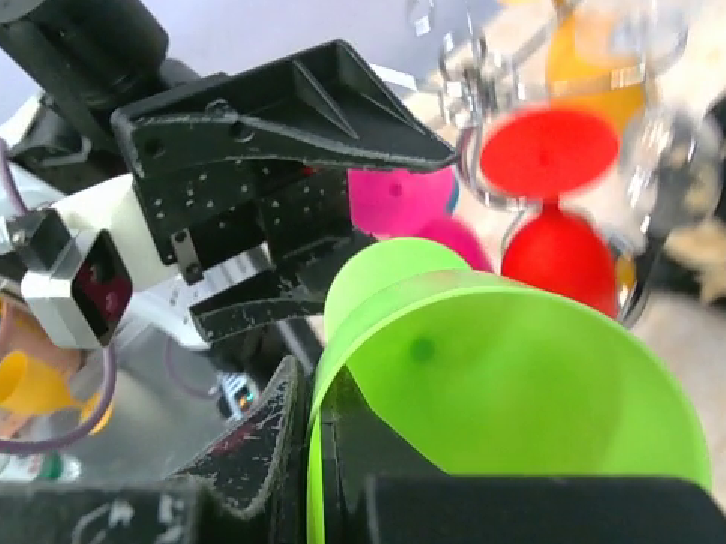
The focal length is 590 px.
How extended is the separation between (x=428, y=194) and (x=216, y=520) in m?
0.350

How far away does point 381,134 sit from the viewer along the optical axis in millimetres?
223

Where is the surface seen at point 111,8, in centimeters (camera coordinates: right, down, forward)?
(-11.4, -12.0, 26.3)

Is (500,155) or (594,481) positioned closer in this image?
(594,481)

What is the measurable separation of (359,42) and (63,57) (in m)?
0.704

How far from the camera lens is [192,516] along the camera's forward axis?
0.032m

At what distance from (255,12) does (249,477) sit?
0.838 m

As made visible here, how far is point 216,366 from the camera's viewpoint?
0.737 m

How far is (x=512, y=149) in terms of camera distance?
35.3cm

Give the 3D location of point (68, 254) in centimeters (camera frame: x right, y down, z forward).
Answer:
(-12.0, -0.7, 23.3)

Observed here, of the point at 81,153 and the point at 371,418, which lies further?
the point at 81,153

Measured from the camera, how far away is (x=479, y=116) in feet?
1.360

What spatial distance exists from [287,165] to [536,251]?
0.190 meters

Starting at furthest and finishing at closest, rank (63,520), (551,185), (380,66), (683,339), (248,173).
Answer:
(380,66), (683,339), (551,185), (248,173), (63,520)

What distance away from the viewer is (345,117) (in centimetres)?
22.9

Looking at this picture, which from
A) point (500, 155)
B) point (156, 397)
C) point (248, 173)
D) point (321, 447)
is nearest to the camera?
point (321, 447)

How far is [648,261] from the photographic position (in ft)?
1.847

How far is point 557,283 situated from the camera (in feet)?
1.275

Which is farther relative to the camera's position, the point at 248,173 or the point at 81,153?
the point at 81,153

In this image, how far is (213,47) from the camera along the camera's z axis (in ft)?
2.656

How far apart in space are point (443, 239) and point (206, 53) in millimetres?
544

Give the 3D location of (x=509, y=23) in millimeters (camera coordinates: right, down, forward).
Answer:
(221, -378, 911)

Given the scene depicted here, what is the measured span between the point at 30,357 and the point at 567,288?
80.5 cm
